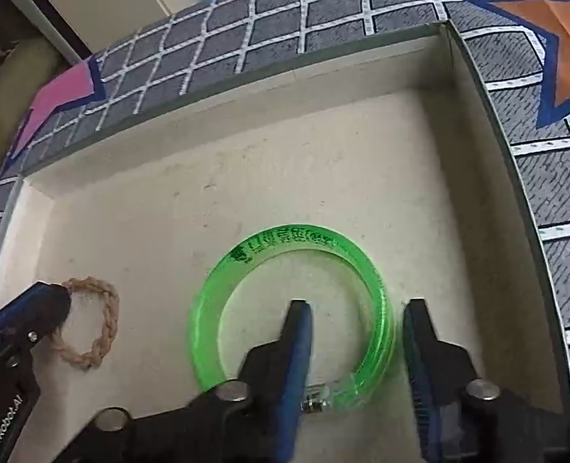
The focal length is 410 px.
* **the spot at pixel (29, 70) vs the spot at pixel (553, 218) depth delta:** 71.9 cm
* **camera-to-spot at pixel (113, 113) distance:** 29.2 cm
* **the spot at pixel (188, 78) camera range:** 26.6 cm
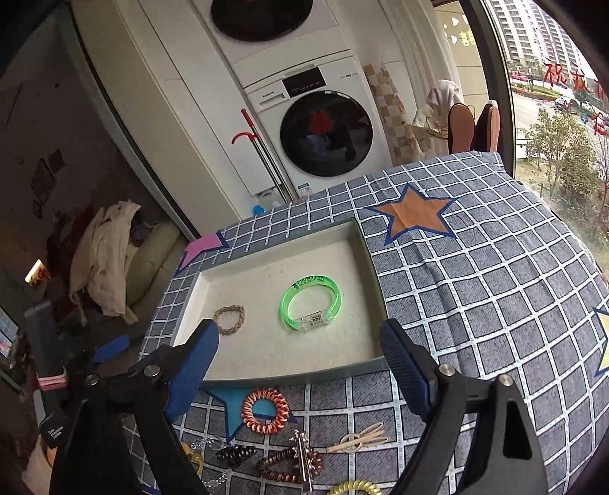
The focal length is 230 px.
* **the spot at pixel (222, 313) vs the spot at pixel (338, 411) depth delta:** 15.6 cm
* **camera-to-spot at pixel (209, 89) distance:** 92.7 cm
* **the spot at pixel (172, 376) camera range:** 6.8 cm
